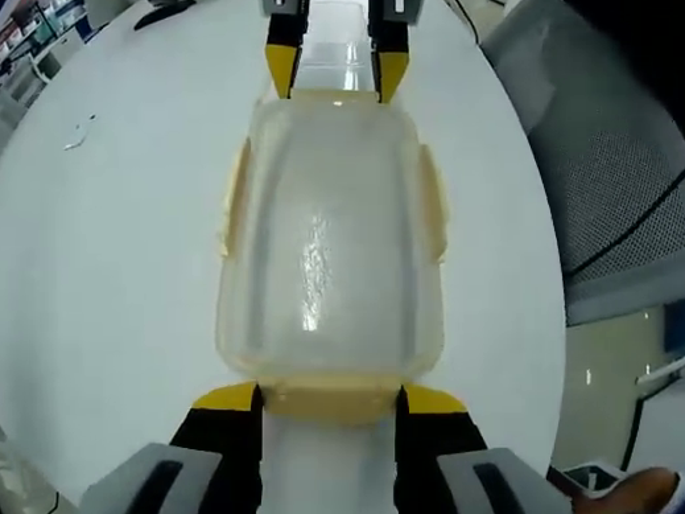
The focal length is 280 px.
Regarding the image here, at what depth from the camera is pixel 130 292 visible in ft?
0.582

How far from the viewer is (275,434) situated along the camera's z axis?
5.99 inches

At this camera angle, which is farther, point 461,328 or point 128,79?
point 128,79

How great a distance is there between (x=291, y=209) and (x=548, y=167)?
0.950 feet

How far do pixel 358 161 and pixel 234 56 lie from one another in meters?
0.257

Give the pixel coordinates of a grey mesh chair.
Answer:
(613, 168)

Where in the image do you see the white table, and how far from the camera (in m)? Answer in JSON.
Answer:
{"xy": [112, 259], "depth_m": 0.185}

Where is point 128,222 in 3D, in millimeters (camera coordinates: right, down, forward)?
(-193, -31, 197)

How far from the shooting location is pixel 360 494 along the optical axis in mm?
139

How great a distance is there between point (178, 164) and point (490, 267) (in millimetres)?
282

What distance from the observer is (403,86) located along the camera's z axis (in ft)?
0.846

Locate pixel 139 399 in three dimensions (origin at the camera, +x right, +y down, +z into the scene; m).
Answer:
(-0.154, 0.110, 0.151)

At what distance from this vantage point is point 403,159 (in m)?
0.210

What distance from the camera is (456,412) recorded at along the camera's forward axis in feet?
0.264

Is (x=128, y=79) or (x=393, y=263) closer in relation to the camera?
(x=393, y=263)

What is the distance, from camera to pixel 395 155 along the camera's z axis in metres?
0.210

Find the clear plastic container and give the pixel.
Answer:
[329, 247]

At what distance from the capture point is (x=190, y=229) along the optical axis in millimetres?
196

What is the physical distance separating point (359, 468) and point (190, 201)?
0.239m

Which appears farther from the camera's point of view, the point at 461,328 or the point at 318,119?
the point at 318,119
